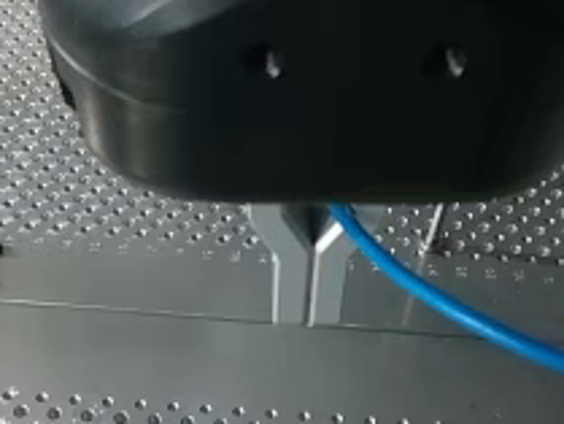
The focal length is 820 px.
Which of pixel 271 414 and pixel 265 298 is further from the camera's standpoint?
pixel 265 298

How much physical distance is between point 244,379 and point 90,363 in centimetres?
9.7

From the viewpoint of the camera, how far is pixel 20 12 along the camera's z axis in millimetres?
765

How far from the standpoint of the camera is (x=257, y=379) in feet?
1.66

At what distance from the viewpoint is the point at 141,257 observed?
1.868ft

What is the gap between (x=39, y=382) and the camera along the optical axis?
1.621 ft

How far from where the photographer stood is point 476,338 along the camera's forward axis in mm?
542

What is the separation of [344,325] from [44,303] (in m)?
0.20

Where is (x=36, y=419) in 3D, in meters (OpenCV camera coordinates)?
(-0.146, 0.123, 0.476)

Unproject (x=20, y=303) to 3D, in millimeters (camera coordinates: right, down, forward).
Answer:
(-173, 61, 535)

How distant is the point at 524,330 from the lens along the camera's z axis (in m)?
0.55

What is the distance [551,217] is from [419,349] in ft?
0.55

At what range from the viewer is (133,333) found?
0.52m

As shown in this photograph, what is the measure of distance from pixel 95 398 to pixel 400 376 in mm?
190

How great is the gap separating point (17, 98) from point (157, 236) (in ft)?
0.65

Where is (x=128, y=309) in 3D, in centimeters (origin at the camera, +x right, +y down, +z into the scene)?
(-10.2, 6.4, 53.7)

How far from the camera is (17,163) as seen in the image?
626 mm

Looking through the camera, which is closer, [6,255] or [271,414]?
[271,414]

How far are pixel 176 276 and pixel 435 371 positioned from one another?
184 millimetres

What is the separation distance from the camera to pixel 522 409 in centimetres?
50.5
